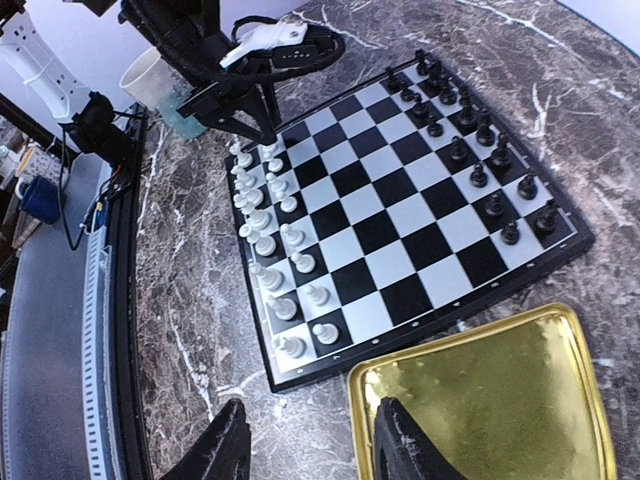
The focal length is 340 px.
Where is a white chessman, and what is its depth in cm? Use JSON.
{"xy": [327, 334], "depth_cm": 24.9}
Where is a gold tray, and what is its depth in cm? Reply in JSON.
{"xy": [503, 394], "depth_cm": 19.8}
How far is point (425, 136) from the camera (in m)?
0.298
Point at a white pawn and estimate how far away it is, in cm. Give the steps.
Position in the image: (285, 309)
Edge pixels: (271, 307), (296, 311)
Apparent size = sqrt((296 - 271)**2 + (311 - 307)**2) = 25 px
Real size ~ 2.1 cm
Depth = focal length * real size / apparent size = 340 * 2.1 / 25 = 28.6 cm
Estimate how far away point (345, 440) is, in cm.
23.1
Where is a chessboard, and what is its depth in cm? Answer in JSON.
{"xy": [396, 212], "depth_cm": 27.8}
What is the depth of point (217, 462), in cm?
6.4
